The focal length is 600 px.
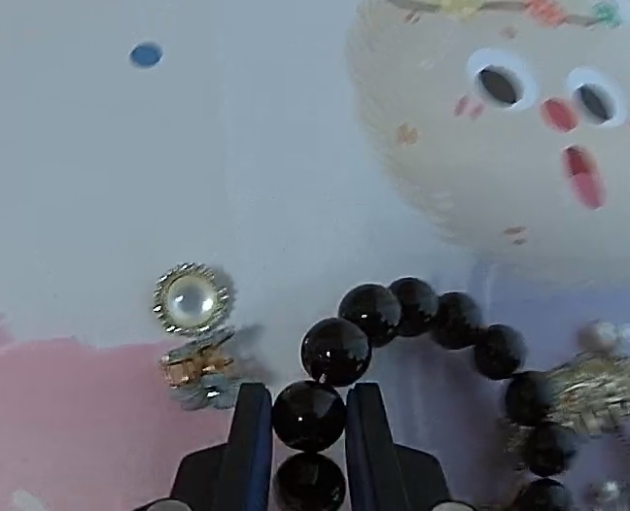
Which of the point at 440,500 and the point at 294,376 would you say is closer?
the point at 440,500

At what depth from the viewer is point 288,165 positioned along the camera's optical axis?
0.18m

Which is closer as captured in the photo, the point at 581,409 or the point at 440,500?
the point at 440,500

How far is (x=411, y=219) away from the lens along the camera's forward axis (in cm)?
18.4

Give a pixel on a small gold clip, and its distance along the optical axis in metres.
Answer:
[200,367], 0.152 metres

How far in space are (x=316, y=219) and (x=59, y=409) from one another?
3.60 inches

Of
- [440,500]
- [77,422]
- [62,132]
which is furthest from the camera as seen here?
[62,132]

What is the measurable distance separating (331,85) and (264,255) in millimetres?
67

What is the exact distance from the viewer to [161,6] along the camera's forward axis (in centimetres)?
19.9

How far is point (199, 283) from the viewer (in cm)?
16.0

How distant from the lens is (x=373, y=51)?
208 mm

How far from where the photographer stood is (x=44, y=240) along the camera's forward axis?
6.31 inches

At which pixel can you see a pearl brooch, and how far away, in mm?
(195, 299), 159 mm

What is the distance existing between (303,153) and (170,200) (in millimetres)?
44

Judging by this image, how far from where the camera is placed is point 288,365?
16.0 centimetres

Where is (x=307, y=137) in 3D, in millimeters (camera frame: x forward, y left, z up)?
(189, 2, 38)

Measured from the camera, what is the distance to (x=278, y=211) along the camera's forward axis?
17.7 cm

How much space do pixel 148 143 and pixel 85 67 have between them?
3.9 centimetres

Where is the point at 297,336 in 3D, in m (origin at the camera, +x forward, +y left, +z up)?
(0.164, 0.005, -0.022)

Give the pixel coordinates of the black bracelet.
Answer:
[404,319]
